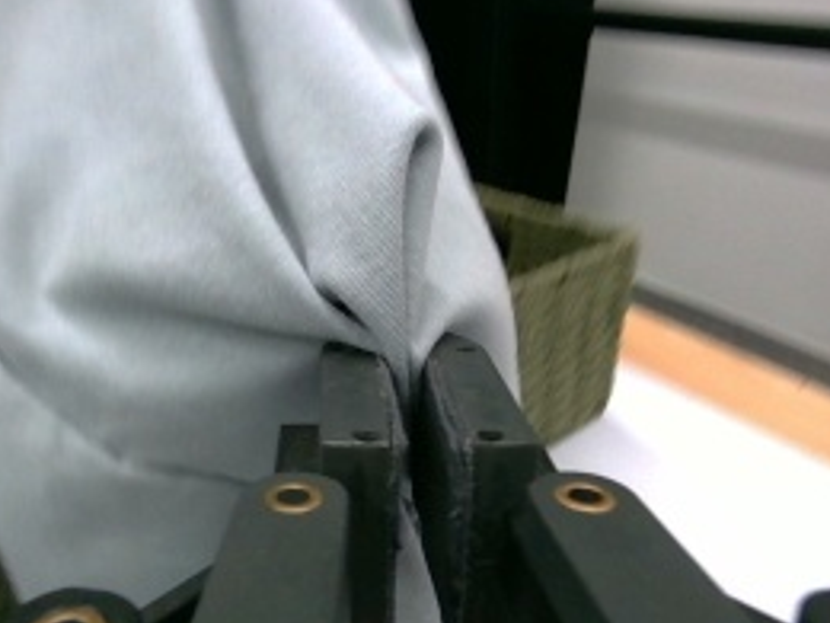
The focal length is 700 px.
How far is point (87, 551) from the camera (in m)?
0.12
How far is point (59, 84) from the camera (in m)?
0.13
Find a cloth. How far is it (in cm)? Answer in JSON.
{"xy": [170, 206], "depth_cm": 10.0}
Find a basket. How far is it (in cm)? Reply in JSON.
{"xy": [573, 346], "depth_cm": 37.1}
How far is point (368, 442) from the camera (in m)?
0.08
